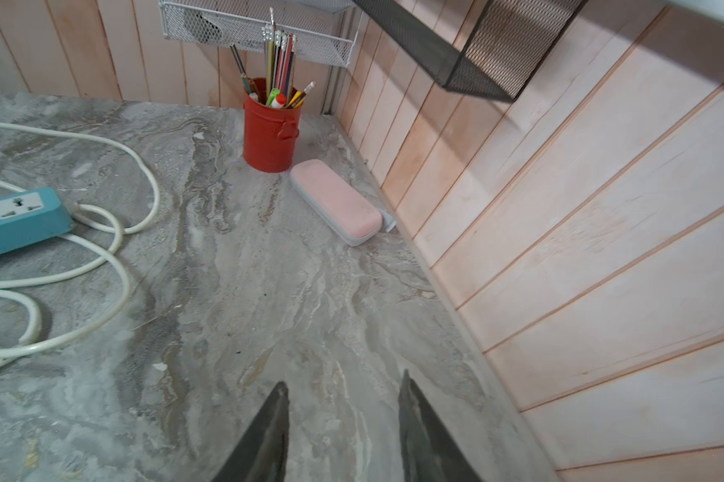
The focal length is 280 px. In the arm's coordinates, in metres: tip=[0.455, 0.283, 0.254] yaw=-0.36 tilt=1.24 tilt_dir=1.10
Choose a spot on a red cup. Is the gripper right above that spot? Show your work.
Red cup: at (268, 133)
Going straight down, the gripper lands at: (272, 475)
Offset right in the picture ≈ -0.090 m
Offset up in the picture ≈ 0.397 m
Picture right, in the arm's axes = (cos(yaw), sin(yaw)) = (cos(-0.36), sin(-0.36)) = (0.936, -0.352)
Picture up, in the arm's axes = (-sin(yaw), cos(yaw)) = (0.352, 0.936)
Move = offset right · picture right + offset up · picture up = -0.090 · (0.936, -0.352) + 0.397 · (0.352, 0.936) = (0.056, 0.403) m
Target = tip + move = (0.455, 0.283) + (0.056, 0.403) = (0.511, 0.686) m
Length of the move = √(0.056² + 0.403²) = 0.407 m
Lined up (within 0.02 m)? 0.407 ≥ 0.02, so no
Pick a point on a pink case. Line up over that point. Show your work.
Pink case: at (336, 202)
Going straight down, the gripper lands at: (272, 475)
Offset right in the picture ≈ 0.036 m
Offset up in the picture ≈ 0.319 m
Picture right, in the arm's axes = (cos(yaw), sin(yaw)) = (cos(-0.36), sin(-0.36)) = (0.936, -0.352)
Picture up, in the arm's axes = (-sin(yaw), cos(yaw)) = (0.352, 0.936)
Move = offset right · picture right + offset up · picture up = 0.036 · (0.936, -0.352) + 0.319 · (0.352, 0.936) = (0.146, 0.286) m
Target = tip + move = (0.455, 0.283) + (0.146, 0.286) = (0.601, 0.569) m
Length of the move = √(0.146² + 0.286²) = 0.321 m
Lined up to begin with (within 0.02 m)? 0.321 ≥ 0.02, so no
